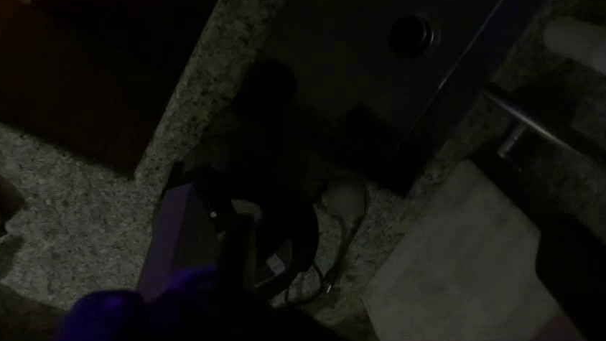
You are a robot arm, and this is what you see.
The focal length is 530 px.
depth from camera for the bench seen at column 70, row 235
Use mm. ~1013 mm
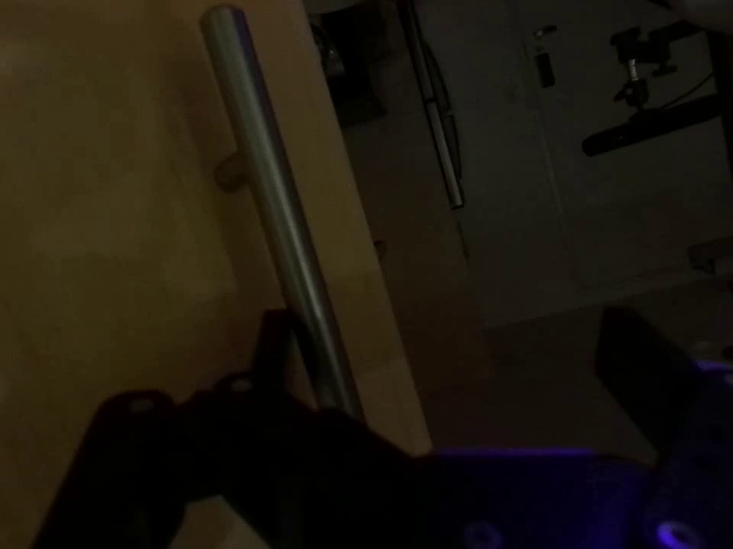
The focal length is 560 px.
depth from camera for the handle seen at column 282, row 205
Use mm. ~153 mm
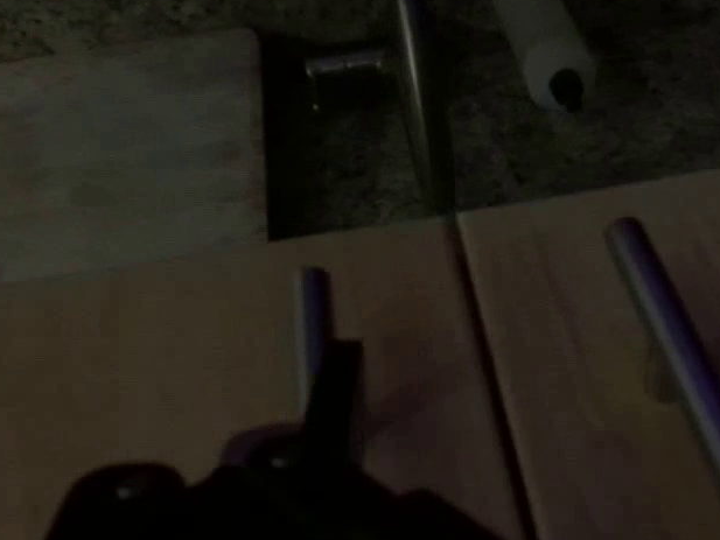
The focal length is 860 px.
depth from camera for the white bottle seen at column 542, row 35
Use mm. ~749 mm
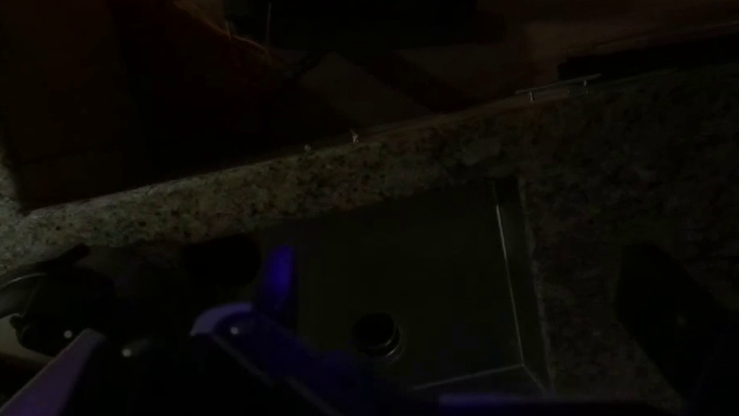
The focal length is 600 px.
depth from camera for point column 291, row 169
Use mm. ~869 mm
